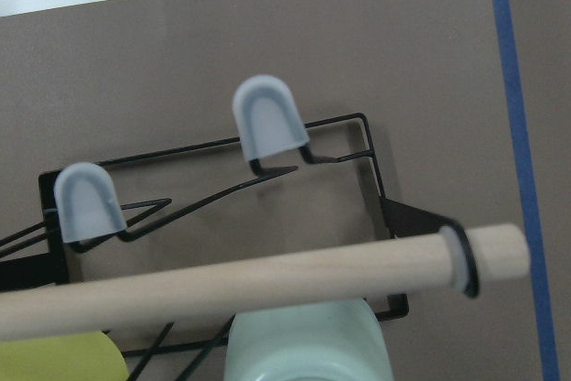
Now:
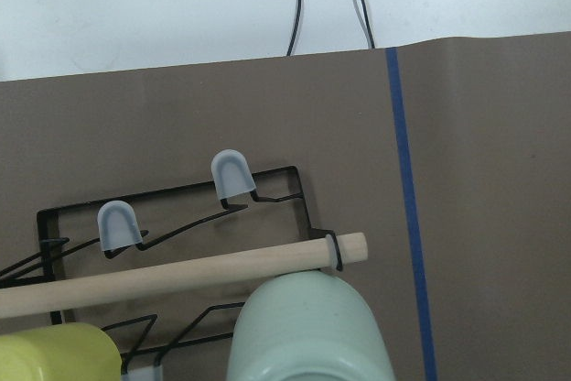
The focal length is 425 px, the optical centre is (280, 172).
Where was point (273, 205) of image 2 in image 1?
[331, 167]
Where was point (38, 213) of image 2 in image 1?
[41, 177]
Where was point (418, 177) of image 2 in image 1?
[535, 123]
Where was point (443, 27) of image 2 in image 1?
out of view
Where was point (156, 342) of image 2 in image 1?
[189, 337]
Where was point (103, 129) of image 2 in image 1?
[116, 71]
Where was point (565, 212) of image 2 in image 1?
out of view
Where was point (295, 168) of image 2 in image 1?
[362, 115]
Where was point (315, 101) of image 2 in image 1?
[388, 23]
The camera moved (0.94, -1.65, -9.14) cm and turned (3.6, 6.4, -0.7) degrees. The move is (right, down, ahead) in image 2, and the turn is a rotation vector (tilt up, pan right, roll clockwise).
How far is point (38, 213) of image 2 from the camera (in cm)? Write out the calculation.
Match in image 1: (41, 177)
Lens distortion: small
With the camera's turn undone = (41, 177) rotated by (-3.6, -6.4, 0.7) degrees = (-27, 202)
Disparity in x = -27 - 38 = -65 px
Pixels from centre = -27 - 280 = -307 px
Depth = (focal length * move right - pixels from centre * move ahead) / disparity = (425 * 0.94 - (-307) * (-9.14)) / (-65) = (399.5 - 2805.98) / (-65) = -2406.48 / (-65) = 37.0 cm
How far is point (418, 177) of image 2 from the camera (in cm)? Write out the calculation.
Match in image 1: (535, 123)
Lens distortion: small
With the camera's turn undone = (535, 123) rotated by (-3.6, -6.4, 0.7) degrees = (474, 155)
Disparity in x = 474 - 418 = 56 px
Pixels from centre = 474 - 280 = 194 px
Depth = (focal length * move right - pixels from centre * move ahead) / disparity = (425 * 0.94 - 194 * (-9.14)) / 56 = (399.5 - (-1773.16)) / 56 = 2172.66 / 56 = 38.8 cm
